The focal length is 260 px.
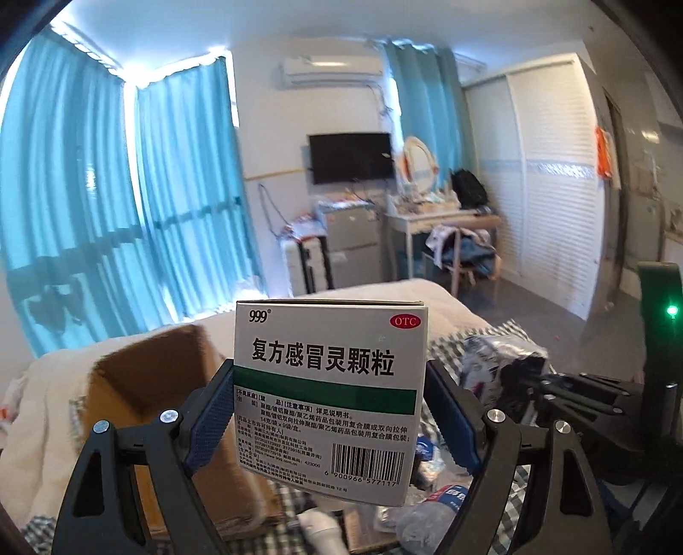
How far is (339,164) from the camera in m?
1.93

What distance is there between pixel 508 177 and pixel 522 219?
408mm

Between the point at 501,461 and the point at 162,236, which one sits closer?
the point at 501,461

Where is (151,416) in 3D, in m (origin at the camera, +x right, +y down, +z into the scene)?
(-0.317, 0.216, 0.345)

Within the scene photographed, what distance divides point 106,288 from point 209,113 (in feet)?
5.21

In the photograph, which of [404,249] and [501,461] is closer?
[501,461]

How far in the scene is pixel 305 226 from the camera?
6.083 ft

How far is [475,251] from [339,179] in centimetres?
118.2

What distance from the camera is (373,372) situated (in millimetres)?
77

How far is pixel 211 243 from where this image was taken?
2.03m

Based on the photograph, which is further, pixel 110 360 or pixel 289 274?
pixel 289 274

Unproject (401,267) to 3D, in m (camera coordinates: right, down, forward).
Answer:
(0.598, -0.221, 2.186)

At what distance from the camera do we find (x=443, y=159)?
2.14 metres

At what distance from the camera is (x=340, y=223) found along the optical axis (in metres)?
1.80

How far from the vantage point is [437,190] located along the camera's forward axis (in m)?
2.18

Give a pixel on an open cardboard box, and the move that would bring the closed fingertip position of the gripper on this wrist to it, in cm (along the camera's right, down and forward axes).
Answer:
(161, 384), offset (-27.3, 11.2, 21.0)

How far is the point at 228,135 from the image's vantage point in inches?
69.16

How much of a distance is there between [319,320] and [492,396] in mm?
219
